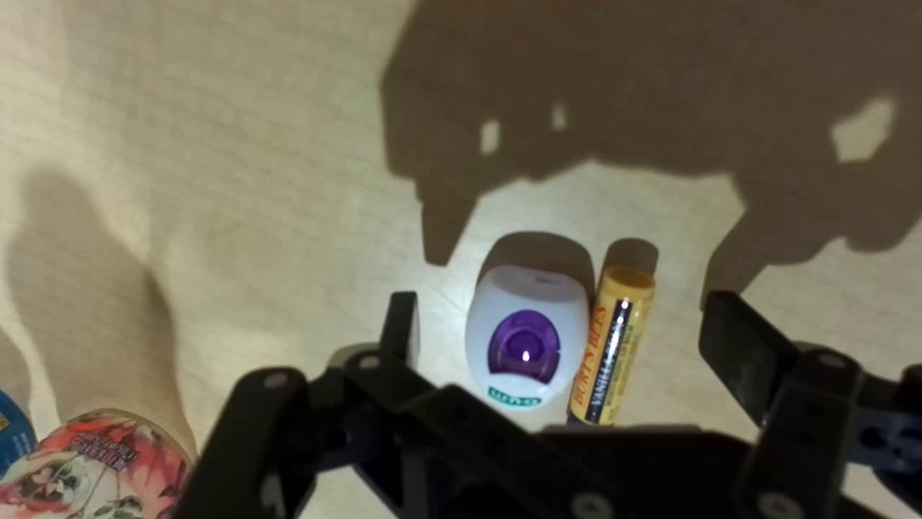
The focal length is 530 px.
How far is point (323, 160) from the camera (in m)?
0.169
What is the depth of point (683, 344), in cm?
17.5
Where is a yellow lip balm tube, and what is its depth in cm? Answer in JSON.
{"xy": [615, 338], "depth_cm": 16.0}
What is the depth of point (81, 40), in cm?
16.6
